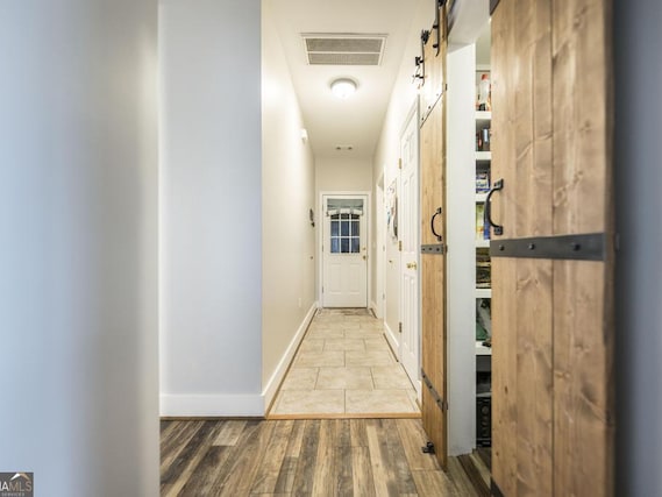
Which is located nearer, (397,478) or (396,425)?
(397,478)

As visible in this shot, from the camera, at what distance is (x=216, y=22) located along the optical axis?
6.89 ft

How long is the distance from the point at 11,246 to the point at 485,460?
1.99 m

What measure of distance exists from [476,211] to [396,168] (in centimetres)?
169

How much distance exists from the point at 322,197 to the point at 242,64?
13.3 ft

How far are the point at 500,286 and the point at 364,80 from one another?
2963 millimetres

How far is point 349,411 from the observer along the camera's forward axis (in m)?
2.12

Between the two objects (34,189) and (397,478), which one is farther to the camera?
(397,478)

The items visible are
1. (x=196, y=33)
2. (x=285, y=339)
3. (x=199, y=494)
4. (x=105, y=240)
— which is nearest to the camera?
(x=105, y=240)

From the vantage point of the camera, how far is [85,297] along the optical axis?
77cm

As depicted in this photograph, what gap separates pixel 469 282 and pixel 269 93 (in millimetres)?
1855

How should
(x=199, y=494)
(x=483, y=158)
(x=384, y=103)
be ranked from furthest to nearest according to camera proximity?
(x=384, y=103)
(x=483, y=158)
(x=199, y=494)

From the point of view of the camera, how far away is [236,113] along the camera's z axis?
2120 mm

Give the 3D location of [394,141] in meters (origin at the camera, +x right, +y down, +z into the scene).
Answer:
(0.67, -1.12, 3.43)

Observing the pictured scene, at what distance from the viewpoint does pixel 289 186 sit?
3219mm

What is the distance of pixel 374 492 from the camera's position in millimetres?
1395

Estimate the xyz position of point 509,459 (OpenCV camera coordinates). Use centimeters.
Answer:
(56, 66, 103)

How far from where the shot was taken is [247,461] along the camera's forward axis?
1.62m

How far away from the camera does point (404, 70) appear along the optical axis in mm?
2891

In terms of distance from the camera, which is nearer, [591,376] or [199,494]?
[591,376]

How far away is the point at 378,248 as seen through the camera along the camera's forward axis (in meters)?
5.15

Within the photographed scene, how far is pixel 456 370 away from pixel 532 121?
1274 millimetres

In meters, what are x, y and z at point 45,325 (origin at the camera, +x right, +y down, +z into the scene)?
(-0.58, 0.16, 0.67)
